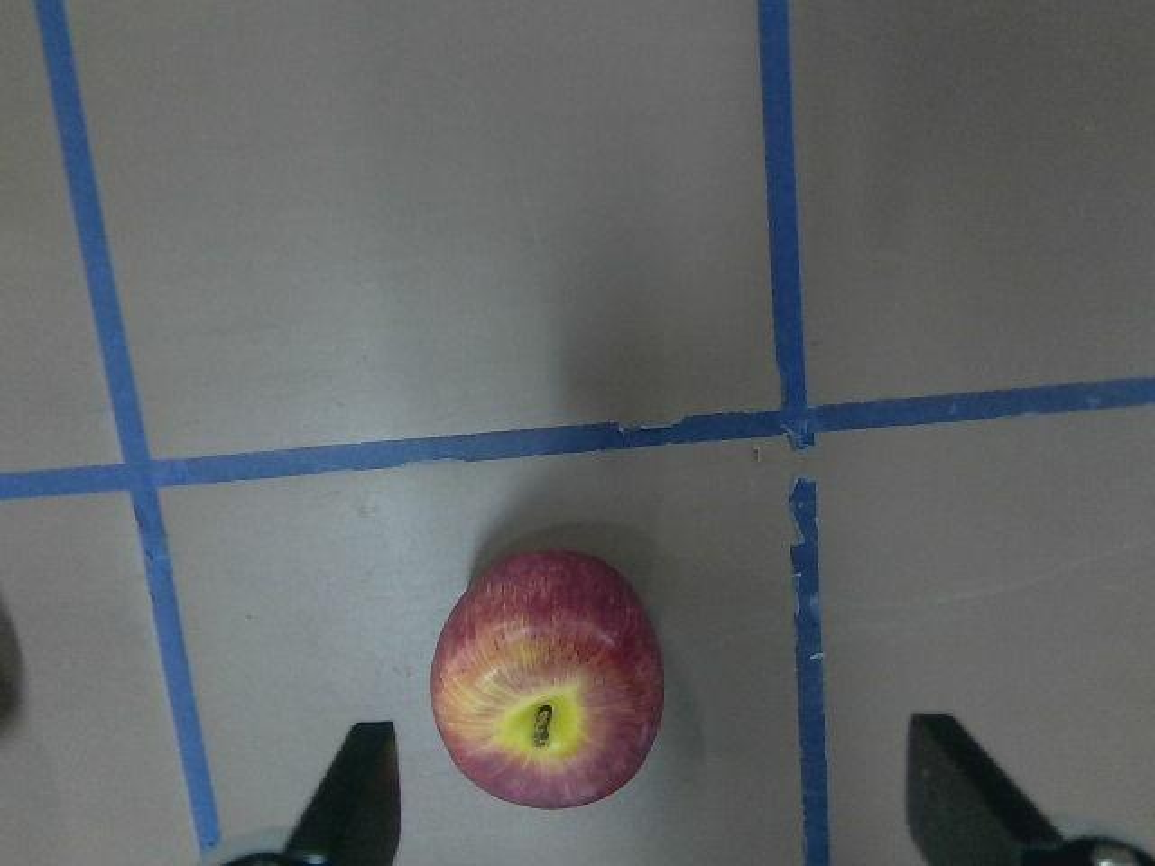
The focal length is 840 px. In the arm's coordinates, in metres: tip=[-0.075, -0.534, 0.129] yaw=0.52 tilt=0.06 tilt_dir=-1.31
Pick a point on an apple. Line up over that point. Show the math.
Apple: at (547, 659)
Spot straight below the gripper: (624, 522)
Gap right in the image: about -0.026 m
Gap up in the image: about -0.025 m
Image right, in the arm's axes = (cos(yaw), sin(yaw)) = (cos(0.52), sin(0.52)) = (0.868, 0.497)
Image up, in the arm's axes = (-sin(yaw), cos(yaw)) = (-0.497, 0.868)
Move = gap right * image right + gap up * image up = -0.026 * (0.868, 0.497) + (-0.025) * (-0.497, 0.868) = (-0.010, -0.035) m
New position = tip + move = (-0.075, -0.534) + (-0.010, -0.035) = (-0.085, -0.569) m
Distance to move = sqrt((-0.010)^2 + (-0.035)^2) = 0.036 m
Lined up before the move (within 0.02 m)? 0.036 >= 0.02, so no
